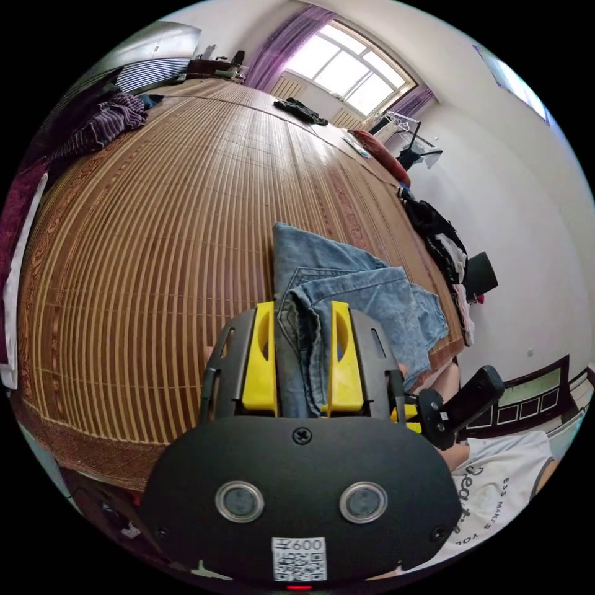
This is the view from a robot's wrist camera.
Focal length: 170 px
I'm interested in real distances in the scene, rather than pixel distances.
* **point (391,199) to point (241,261) dist:** 104.2 cm
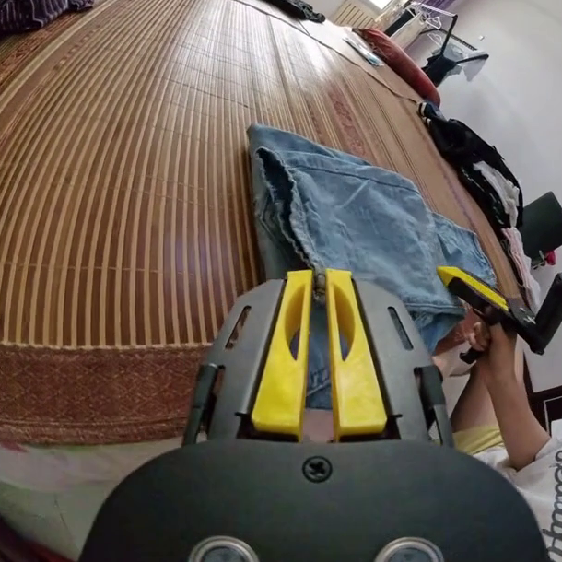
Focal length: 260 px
* **point (285,230) to point (283,134) dist:** 16.5 cm
